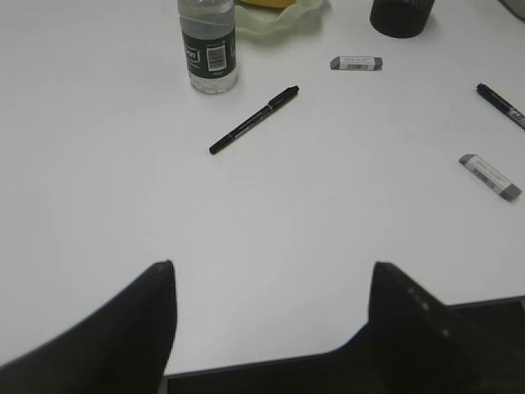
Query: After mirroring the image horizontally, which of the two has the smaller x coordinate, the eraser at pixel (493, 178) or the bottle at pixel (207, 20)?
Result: the eraser
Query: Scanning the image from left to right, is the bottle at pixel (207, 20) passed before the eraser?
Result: yes
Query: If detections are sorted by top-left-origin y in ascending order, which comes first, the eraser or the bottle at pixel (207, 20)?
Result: the bottle
